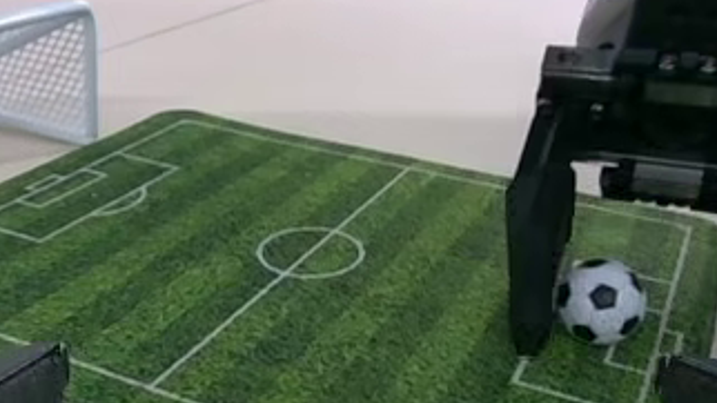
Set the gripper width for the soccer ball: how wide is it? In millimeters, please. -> Probably around 22 millimeters.
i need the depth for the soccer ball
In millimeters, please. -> Maybe 233 millimeters.
